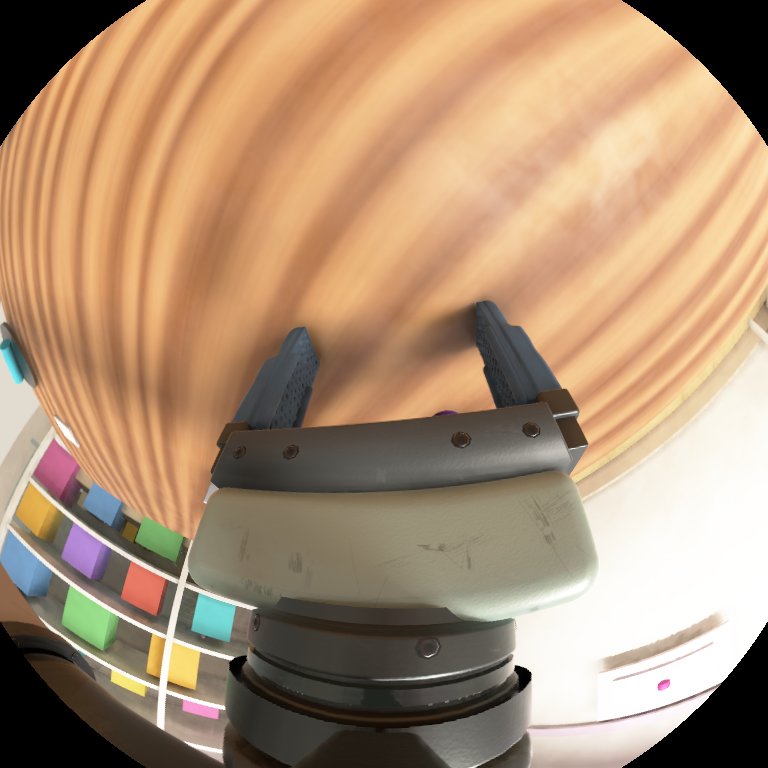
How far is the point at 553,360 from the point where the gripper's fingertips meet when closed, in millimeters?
110

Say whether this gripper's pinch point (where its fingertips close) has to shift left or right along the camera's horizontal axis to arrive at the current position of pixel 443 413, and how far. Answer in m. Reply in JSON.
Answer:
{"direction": "right", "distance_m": 0.038}

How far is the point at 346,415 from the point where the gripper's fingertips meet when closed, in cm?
7.7

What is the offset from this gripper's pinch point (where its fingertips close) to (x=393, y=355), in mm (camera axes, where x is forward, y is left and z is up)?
(11, -1, -11)

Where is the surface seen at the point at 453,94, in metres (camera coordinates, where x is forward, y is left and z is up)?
(0.066, -0.030, 0.125)

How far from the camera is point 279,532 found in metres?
0.049

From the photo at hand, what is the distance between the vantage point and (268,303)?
14.0cm

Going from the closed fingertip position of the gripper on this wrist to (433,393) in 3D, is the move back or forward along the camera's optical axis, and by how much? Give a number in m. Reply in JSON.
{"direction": "forward", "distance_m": 0.030}

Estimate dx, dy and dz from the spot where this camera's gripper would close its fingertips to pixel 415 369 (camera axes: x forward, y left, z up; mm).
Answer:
(17, -15, -19)

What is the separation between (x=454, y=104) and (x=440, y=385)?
0.530 ft

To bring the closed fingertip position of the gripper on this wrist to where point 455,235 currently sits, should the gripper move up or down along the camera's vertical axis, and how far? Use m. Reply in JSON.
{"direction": "up", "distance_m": 0.042}

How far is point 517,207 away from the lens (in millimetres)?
100

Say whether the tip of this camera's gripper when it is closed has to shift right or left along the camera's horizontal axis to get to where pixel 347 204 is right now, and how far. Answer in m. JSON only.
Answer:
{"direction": "left", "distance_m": 0.021}

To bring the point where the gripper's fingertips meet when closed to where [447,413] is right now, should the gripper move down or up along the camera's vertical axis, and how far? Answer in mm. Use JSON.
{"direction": "down", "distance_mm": 49}

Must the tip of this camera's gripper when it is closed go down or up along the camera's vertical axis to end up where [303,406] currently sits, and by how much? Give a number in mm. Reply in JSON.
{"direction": "down", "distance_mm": 40}

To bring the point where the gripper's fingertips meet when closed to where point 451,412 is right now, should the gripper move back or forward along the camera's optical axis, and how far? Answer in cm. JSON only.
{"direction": "forward", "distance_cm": 3.9}

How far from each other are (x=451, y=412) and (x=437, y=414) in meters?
0.010

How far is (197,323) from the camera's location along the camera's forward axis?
0.148 meters

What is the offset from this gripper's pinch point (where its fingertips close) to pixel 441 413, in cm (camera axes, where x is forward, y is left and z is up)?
(3.9, -3.6, -4.9)

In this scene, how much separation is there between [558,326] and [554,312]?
11 mm
